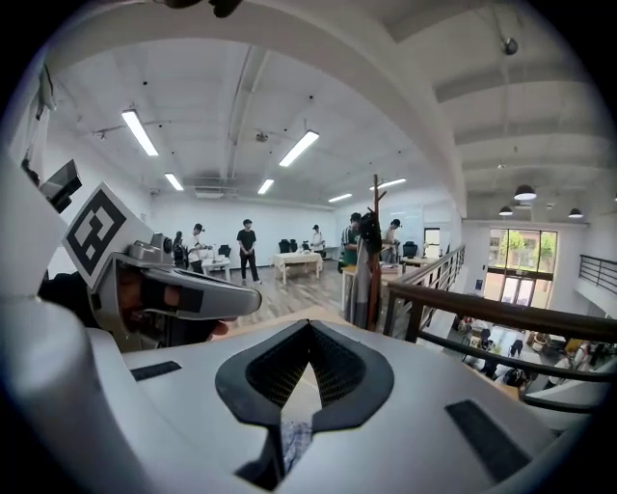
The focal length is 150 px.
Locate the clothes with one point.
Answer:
[292,442]

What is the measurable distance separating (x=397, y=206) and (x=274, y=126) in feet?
14.441

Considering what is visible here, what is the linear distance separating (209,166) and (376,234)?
14.438 ft

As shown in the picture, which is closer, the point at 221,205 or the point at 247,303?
the point at 247,303

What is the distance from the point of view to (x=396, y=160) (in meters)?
3.586

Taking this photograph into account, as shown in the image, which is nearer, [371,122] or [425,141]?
[425,141]

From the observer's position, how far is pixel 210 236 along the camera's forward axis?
4.279 metres

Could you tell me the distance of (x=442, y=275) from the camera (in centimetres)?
141.6

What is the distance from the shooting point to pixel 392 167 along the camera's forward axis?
397.7 cm

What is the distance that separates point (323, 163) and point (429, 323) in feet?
14.393

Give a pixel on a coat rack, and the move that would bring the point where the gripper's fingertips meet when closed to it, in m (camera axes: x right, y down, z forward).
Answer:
[371,252], offset (0.442, -0.020, 0.878)

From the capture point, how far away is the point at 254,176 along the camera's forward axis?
4316mm

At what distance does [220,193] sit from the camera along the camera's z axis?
13.300ft

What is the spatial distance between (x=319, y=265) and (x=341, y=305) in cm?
175.0

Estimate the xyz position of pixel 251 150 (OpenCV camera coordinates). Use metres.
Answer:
(-1.412, -2.312, 2.961)

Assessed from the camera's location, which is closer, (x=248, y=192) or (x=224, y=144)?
(x=224, y=144)

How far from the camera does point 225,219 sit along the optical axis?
447.9 cm

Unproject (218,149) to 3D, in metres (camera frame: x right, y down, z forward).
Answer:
(-2.071, -2.225, 2.584)

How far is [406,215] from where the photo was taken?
4.274m
